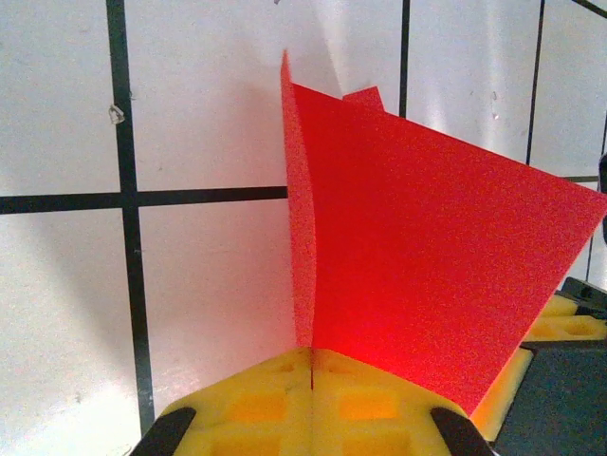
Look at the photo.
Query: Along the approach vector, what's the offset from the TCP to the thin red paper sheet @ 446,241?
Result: 2.9 centimetres.
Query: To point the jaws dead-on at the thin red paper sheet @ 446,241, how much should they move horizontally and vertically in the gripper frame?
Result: Right 4.1 centimetres; up 2.0 centimetres.
